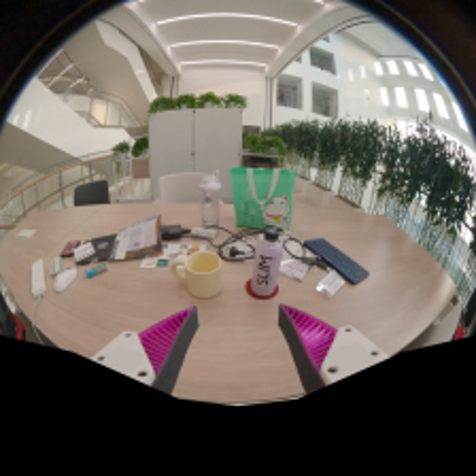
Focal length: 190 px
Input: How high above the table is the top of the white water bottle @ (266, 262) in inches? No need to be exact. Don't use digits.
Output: seven inches
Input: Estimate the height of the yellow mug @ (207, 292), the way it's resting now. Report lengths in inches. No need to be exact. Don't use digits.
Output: three inches
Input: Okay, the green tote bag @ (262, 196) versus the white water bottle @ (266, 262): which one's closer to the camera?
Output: the white water bottle
